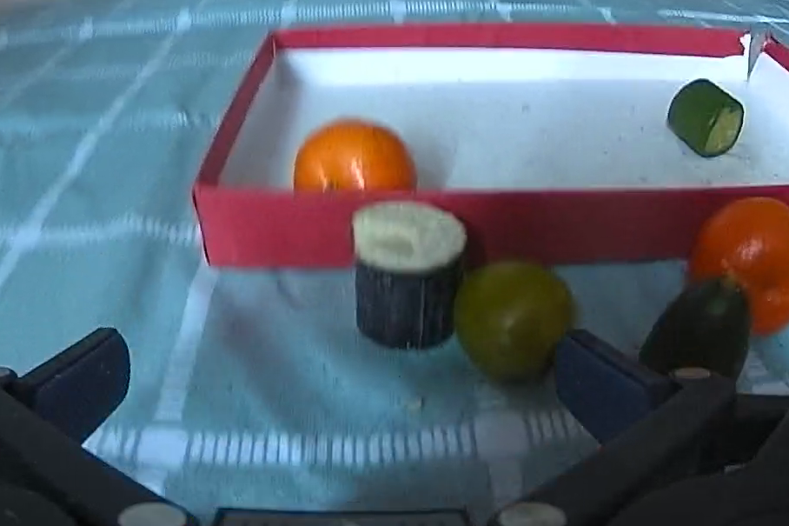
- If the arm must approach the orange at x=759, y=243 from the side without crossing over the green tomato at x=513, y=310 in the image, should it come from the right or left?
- right
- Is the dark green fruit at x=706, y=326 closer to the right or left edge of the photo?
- right
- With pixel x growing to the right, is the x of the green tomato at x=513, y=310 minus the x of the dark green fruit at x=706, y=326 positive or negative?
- negative
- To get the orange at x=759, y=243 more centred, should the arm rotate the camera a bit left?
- no
